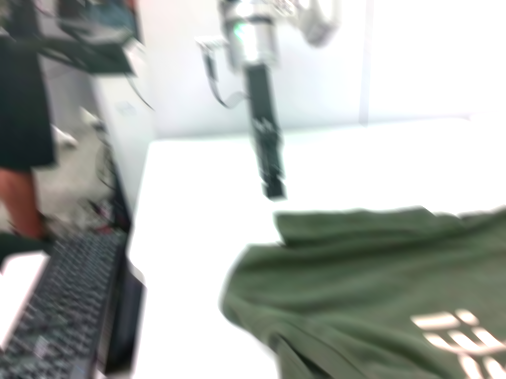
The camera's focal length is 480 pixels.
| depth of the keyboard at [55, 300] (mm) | 747 |
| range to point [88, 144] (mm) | 3243 |
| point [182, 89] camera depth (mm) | 846 |
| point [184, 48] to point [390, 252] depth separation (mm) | 307 |
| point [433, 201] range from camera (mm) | 612 |
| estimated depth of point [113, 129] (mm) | 1702 |
